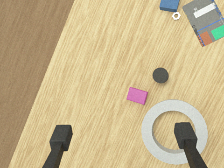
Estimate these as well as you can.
* **point (44, 42) depth (inches):** 49.8
* **the cylinder located at (160, 75) to the block located at (137, 95) dist (inches):** 2.3
* **closest to lens, point (97, 123) or the card located at (206, 21):** card located at (206, 21)
* **nearest pick (the cylinder located at (160, 75), point (40, 46)):** cylinder located at (160, 75)
* **the nut located at (175, 14) / point (40, 46) distance (inches):** 41.6
* **distance from the card located at (206, 21) to point (97, 123) (inches):** 11.3
* **range to point (174, 156) (inches):** 14.0
* **which nearer point (194, 9) or point (92, 117):** point (194, 9)
